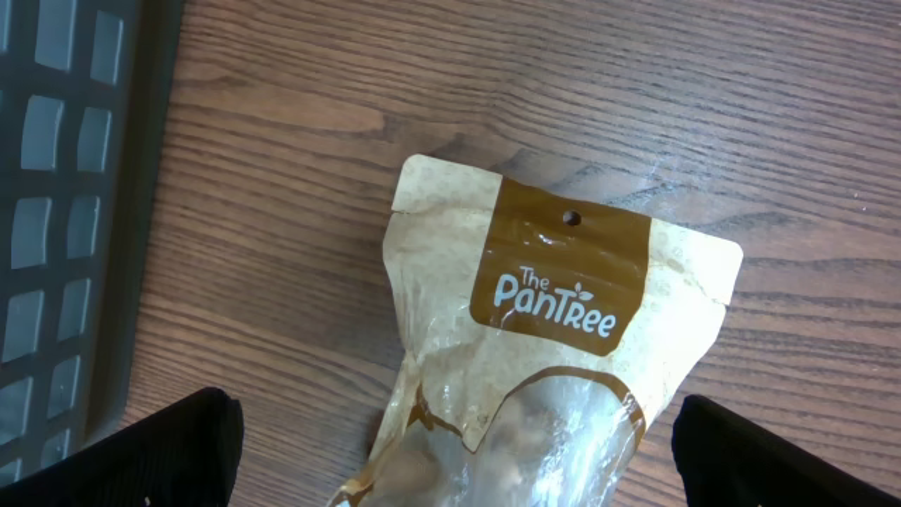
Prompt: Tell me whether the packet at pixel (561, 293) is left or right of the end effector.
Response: right

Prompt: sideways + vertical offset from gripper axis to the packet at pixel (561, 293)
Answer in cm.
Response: 4.4 cm right / 2.2 cm down

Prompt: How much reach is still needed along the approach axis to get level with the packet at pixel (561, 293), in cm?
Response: 8.7 cm

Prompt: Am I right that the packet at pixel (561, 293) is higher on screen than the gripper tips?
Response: yes

